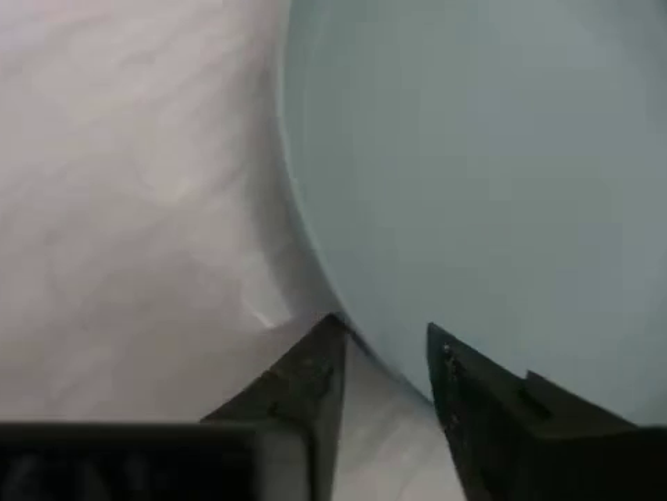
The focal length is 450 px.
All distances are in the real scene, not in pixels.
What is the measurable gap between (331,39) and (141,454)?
11.6cm

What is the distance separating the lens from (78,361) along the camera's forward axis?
0.327 feet

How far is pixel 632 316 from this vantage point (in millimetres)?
144

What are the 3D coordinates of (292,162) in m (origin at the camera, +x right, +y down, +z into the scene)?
(-0.010, -0.022, 0.114)

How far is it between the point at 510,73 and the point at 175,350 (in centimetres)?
13.0

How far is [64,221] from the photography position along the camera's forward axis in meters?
0.103

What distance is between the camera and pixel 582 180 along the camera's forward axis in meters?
0.148

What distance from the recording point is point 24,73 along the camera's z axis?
0.346 ft

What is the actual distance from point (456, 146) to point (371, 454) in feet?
0.293

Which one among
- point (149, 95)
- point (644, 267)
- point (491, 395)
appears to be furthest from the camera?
point (644, 267)

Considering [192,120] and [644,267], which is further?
[644,267]

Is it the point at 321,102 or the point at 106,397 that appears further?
the point at 321,102

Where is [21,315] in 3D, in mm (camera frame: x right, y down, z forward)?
(-68, 14, 98)

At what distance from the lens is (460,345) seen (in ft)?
0.280

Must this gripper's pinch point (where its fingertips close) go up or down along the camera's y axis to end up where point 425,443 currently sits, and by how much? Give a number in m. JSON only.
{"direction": "down", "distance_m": 0.031}

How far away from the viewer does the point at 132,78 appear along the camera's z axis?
0.112 metres

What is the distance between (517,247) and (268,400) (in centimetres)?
9.9

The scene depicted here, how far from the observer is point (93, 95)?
0.358 ft

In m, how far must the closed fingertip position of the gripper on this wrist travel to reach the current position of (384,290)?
0.014

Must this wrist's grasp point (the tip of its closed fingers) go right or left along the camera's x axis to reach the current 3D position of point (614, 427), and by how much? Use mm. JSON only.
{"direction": "right", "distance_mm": 24}

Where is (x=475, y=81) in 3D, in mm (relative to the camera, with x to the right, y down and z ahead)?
(44, -52, 140)

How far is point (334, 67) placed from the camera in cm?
12.4

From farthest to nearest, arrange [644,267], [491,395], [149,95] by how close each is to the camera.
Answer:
[644,267]
[149,95]
[491,395]

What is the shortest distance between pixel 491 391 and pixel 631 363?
101mm

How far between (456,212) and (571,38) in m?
0.081

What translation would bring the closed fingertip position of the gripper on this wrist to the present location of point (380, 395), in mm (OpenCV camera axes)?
(1, 18, 7)
